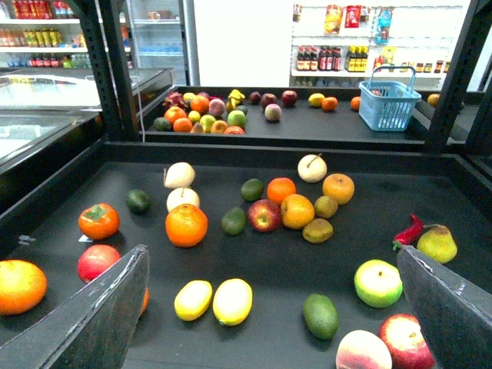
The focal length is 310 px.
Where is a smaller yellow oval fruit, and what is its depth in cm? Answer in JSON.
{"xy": [193, 300], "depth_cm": 54.3}
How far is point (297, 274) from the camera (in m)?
0.641
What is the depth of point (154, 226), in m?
0.779
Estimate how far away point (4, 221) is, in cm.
68.7
